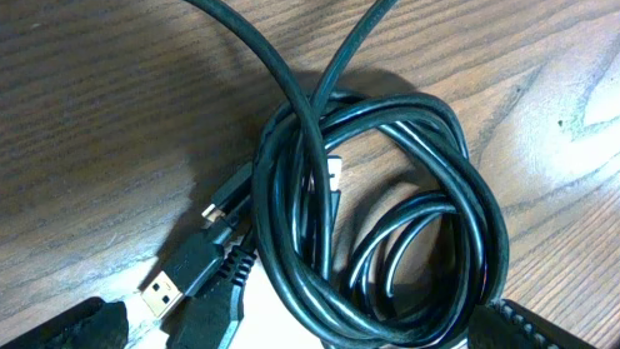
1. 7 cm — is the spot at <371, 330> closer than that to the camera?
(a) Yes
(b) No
(b) No
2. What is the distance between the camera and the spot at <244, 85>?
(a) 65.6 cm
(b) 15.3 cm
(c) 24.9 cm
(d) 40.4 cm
(b) 15.3 cm
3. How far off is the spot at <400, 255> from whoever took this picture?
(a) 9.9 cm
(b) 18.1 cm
(b) 18.1 cm
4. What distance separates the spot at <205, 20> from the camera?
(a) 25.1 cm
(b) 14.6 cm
(b) 14.6 cm
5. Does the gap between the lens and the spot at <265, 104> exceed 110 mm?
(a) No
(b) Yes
(b) Yes
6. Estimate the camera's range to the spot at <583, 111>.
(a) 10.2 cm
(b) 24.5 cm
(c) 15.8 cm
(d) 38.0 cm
(b) 24.5 cm
